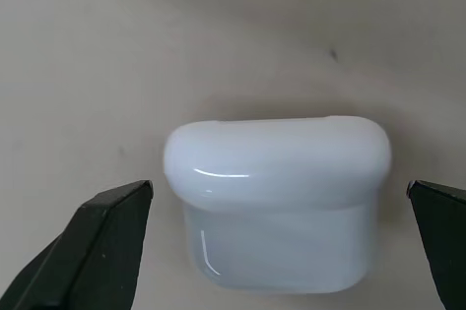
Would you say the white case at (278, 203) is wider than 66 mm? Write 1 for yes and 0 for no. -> 0
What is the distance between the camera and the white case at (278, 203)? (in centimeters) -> 8.7
